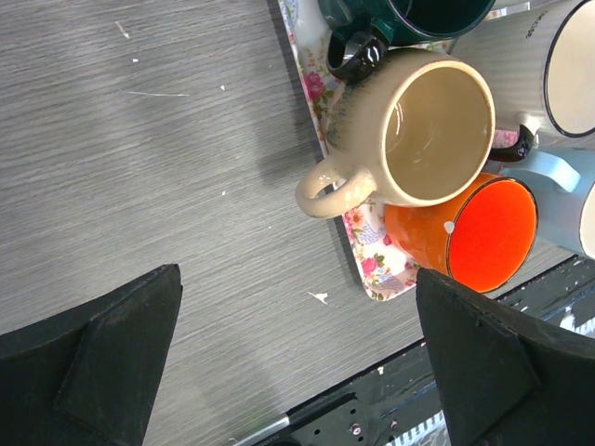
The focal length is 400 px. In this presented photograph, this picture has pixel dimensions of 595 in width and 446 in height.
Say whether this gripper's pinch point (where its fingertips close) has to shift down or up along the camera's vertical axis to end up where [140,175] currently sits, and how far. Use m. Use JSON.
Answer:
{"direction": "up", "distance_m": 0.051}

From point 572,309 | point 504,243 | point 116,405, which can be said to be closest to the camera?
point 116,405

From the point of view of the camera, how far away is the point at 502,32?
10.90 inches

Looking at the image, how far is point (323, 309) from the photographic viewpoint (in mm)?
357

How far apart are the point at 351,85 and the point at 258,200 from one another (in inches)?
4.32

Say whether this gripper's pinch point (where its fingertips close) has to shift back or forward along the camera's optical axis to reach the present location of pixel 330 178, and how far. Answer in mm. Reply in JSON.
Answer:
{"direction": "forward", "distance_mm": 115}

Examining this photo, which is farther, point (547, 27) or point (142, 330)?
point (547, 27)

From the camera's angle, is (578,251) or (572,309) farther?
(572,309)

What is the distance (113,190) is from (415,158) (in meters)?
0.210

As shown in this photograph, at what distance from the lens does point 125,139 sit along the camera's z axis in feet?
0.855

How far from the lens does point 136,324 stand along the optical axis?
11.1cm

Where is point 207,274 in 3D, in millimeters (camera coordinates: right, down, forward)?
(-68, 39, 307)

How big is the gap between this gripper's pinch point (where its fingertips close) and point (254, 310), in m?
0.193

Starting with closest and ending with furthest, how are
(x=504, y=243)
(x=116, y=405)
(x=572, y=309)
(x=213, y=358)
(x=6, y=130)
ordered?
(x=116, y=405)
(x=6, y=130)
(x=504, y=243)
(x=213, y=358)
(x=572, y=309)

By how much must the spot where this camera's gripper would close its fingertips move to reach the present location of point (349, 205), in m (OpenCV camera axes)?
(0.031, -0.029, 0.094)

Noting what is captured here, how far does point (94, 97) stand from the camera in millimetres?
247

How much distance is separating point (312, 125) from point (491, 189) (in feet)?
0.442

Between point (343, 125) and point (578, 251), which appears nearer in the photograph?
point (343, 125)

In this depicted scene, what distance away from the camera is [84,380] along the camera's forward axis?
0.086 metres

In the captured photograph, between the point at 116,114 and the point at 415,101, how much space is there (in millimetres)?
199

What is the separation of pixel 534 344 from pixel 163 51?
0.258 metres

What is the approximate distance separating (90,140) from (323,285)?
21.0cm

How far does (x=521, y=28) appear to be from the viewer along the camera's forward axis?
0.860 ft

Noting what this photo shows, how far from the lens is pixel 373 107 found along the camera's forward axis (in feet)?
0.745

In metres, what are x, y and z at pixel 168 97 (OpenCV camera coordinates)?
(-0.084, -0.082, 0.263)

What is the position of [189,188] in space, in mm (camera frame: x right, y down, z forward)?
(-76, -25, 284)

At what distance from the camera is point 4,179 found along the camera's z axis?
0.242 meters
